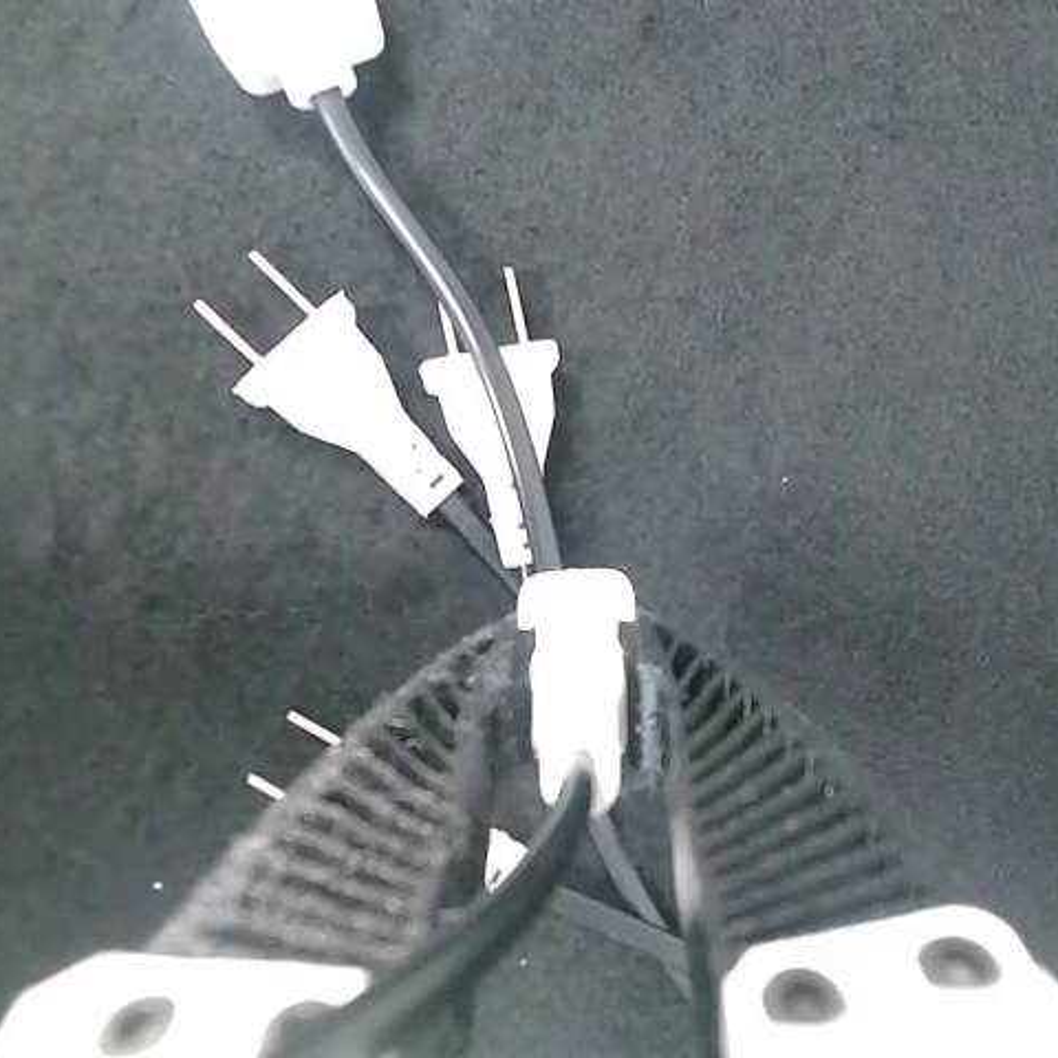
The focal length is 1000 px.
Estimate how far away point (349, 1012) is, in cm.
7.1
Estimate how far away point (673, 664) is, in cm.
12.2
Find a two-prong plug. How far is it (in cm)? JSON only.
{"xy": [574, 710], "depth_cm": 11.6}
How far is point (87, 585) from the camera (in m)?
0.17
